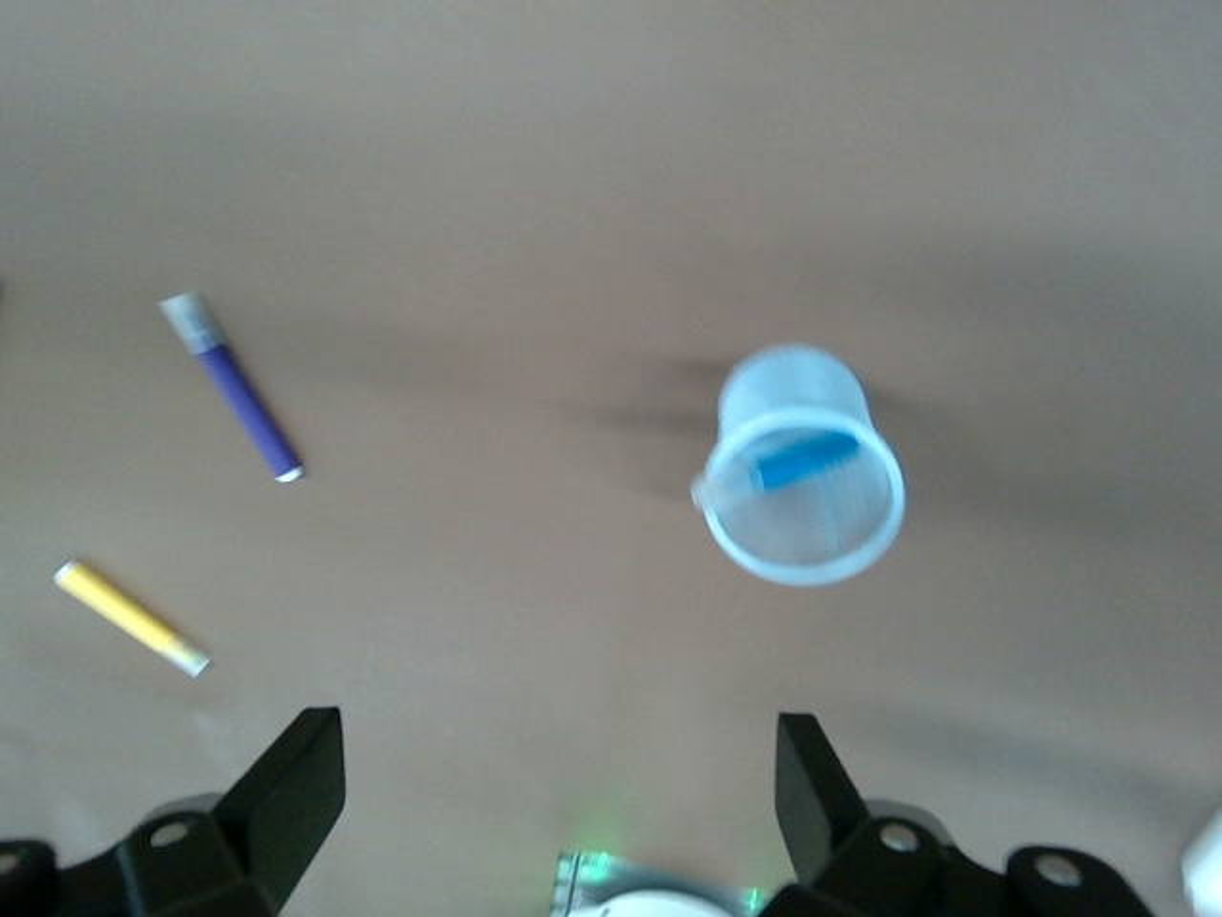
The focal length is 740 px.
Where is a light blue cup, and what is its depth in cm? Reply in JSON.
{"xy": [770, 482], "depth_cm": 35.6}
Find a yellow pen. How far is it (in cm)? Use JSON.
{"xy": [79, 581], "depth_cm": 58.0}
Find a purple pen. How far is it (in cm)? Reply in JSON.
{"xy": [184, 310], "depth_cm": 45.0}
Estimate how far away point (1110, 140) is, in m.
0.334
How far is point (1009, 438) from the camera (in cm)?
40.6
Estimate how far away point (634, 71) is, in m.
0.354
